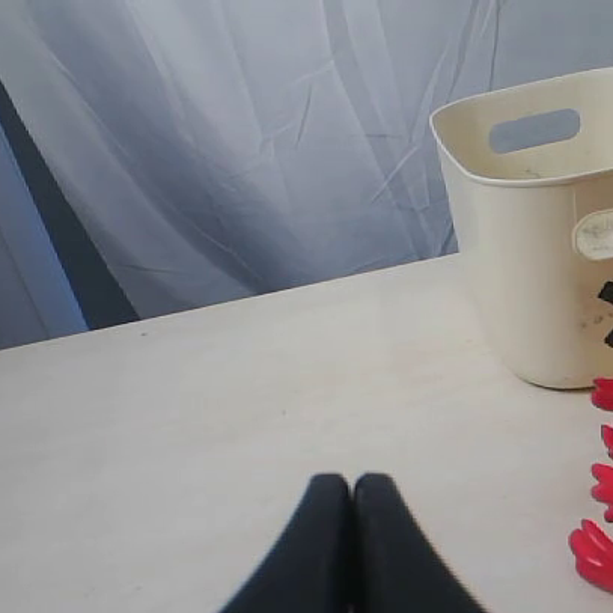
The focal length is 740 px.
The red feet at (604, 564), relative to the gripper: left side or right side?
Right
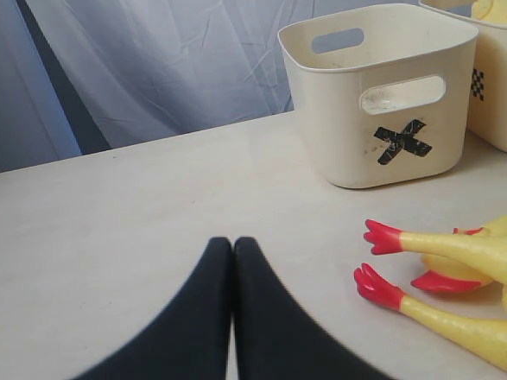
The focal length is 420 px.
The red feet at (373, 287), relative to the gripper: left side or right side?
Right
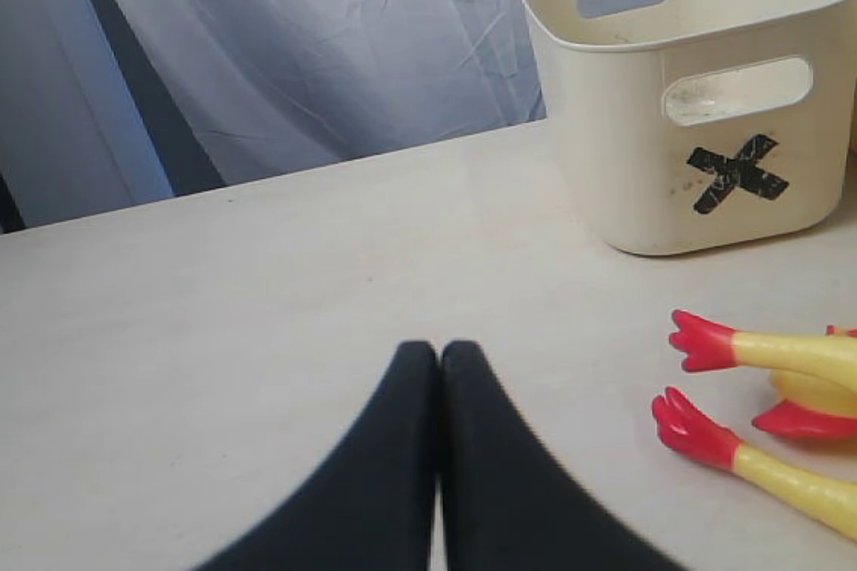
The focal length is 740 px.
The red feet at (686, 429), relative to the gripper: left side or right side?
Right
